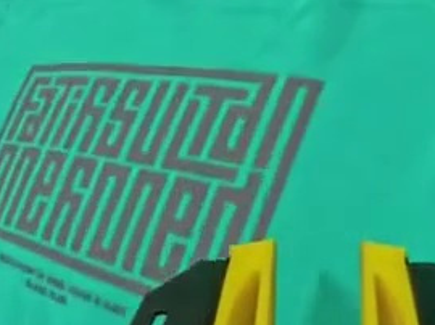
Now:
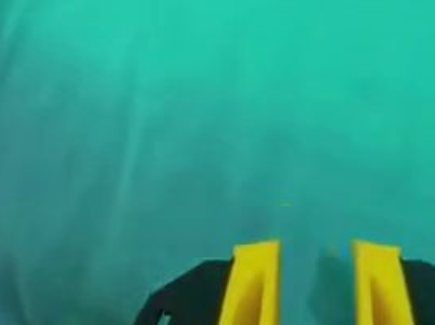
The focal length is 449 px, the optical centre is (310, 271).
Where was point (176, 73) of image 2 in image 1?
out of view
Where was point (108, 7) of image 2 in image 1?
out of view
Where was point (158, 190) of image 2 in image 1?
out of view
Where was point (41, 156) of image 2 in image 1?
out of view
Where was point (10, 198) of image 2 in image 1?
out of view
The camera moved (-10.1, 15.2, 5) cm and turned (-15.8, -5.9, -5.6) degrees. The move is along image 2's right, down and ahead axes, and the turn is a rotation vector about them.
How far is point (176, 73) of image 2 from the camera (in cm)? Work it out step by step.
Same point in image 1: out of view, so can't triangulate
Estimated depth ≈ 35.6 cm
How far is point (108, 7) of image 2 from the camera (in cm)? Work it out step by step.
Same point in image 1: out of view, so can't triangulate
Estimated depth ≈ 38.2 cm
